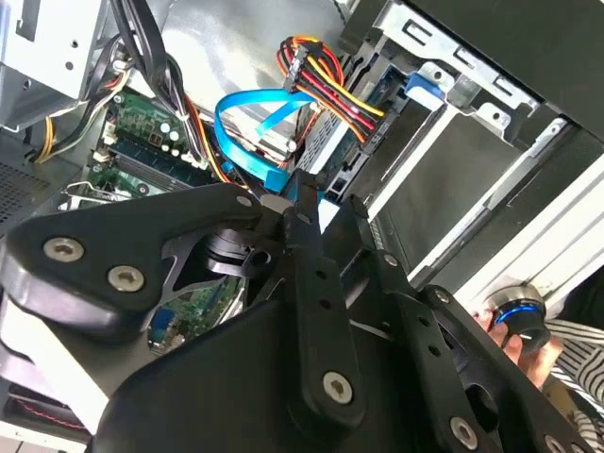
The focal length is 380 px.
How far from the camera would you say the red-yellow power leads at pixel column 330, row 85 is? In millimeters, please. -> 172
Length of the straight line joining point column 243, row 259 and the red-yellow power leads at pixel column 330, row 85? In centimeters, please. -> 10.2
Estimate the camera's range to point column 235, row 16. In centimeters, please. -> 29.2
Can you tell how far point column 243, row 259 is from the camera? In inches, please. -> 4.3
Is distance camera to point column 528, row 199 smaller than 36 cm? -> Yes.
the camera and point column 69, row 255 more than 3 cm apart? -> Yes.
